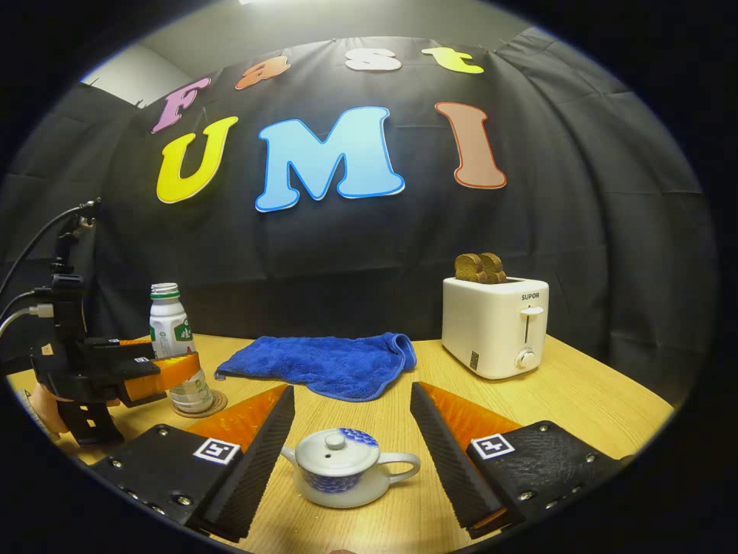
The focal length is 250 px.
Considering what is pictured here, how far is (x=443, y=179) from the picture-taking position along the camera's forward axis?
1.729 ft

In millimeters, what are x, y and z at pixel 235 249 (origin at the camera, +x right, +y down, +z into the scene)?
(-319, -77, 525)

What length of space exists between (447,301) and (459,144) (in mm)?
459

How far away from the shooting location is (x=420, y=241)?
530 mm

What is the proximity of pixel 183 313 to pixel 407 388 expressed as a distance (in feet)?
1.050

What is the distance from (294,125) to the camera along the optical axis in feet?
1.634

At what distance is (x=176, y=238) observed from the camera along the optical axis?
52.2cm

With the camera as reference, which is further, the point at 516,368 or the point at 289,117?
the point at 289,117

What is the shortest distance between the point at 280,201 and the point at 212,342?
1.454 ft

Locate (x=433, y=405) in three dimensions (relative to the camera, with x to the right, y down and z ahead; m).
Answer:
(0.036, 0.075, 0.109)

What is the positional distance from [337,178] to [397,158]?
15.4cm

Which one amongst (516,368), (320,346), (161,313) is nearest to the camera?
(161,313)

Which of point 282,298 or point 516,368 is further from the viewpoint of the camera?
point 282,298

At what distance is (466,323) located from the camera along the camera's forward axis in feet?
1.209

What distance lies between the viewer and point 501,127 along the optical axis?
20.87 inches

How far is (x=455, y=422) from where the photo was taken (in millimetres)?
90

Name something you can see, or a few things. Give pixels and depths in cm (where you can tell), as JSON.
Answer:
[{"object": "wooden table", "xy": [580, 400]}, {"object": "blue cloth", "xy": [323, 362], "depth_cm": 37.2}, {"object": "white toaster", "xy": [496, 326], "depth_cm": 29.2}]

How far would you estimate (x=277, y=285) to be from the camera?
53.3cm
